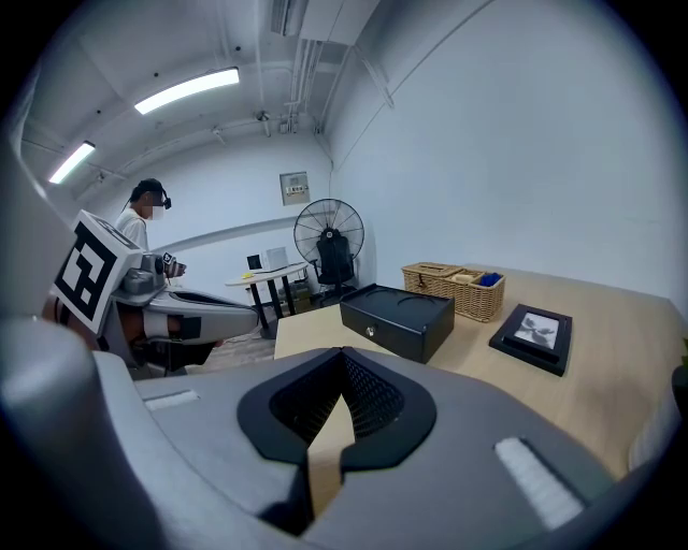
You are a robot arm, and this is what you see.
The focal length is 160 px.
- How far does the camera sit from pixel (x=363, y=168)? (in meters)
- 1.633 m
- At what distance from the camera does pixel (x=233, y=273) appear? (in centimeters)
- 240.9 cm
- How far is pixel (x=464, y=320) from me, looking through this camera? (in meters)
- 0.335 m
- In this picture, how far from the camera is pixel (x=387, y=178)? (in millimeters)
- 1326 mm
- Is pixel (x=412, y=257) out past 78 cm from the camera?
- Yes
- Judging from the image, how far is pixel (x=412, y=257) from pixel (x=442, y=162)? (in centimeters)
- 73.5 cm
